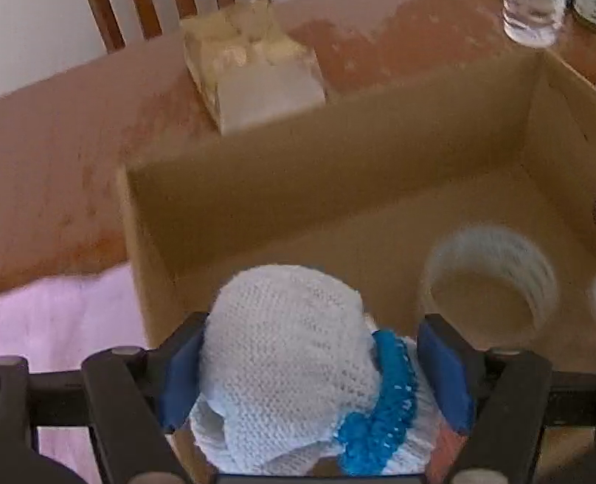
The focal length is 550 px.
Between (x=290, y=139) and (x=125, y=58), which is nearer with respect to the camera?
(x=290, y=139)

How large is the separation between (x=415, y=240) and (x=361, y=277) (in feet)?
0.158

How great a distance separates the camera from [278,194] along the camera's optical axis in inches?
13.52

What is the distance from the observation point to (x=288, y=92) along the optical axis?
1.478 feet

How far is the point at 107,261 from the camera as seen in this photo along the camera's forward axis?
387 mm

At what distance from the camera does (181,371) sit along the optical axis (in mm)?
115

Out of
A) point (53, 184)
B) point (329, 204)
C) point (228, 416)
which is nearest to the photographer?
point (228, 416)

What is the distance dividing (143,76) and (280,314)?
466 millimetres

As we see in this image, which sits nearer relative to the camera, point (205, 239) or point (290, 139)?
point (290, 139)

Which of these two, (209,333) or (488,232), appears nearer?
(209,333)

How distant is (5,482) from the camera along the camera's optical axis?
0.190 feet

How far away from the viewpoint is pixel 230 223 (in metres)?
0.348

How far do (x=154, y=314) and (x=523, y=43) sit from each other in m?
0.474

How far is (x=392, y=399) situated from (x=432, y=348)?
0.015 m

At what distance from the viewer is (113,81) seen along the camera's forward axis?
528 millimetres

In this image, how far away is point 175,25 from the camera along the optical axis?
1.028m

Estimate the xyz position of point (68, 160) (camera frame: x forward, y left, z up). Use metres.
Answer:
(0.459, 0.205, 0.070)

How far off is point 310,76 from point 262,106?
48 millimetres

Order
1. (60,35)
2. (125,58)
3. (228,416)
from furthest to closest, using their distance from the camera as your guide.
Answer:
(60,35), (125,58), (228,416)

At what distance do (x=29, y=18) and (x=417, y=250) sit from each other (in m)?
0.944

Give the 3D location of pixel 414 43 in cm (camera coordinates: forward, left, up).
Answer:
(52.8, -11.9, 20.2)

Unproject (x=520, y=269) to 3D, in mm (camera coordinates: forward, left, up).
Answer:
(324, -138, -19)

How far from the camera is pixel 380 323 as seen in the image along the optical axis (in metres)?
0.337
